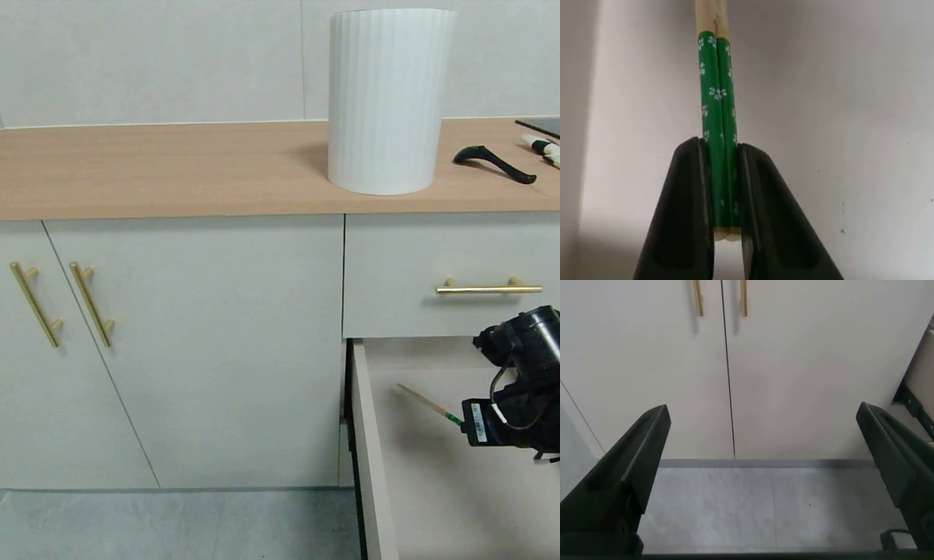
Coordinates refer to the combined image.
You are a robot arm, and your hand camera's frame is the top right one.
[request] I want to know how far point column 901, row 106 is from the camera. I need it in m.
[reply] 0.256
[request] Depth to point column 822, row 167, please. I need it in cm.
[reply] 27.0
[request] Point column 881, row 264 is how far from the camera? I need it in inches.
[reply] 10.9
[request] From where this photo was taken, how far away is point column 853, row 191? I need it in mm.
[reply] 270
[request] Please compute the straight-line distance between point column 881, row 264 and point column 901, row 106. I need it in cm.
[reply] 11.1
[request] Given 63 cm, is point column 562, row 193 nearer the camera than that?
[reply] Yep
